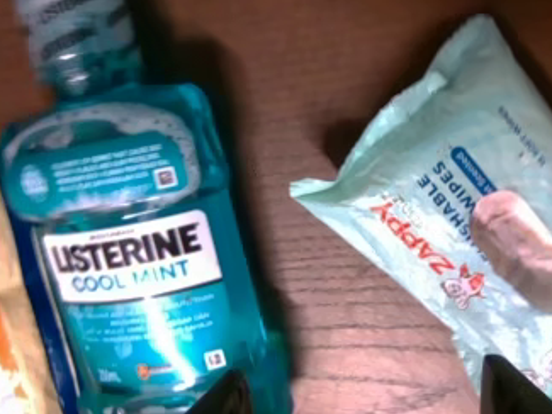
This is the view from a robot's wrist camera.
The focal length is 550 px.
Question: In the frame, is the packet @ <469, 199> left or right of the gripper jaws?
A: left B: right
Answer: B

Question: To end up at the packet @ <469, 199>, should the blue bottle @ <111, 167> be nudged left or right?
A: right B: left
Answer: A

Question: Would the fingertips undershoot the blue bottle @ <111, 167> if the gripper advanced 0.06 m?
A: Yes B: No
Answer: A

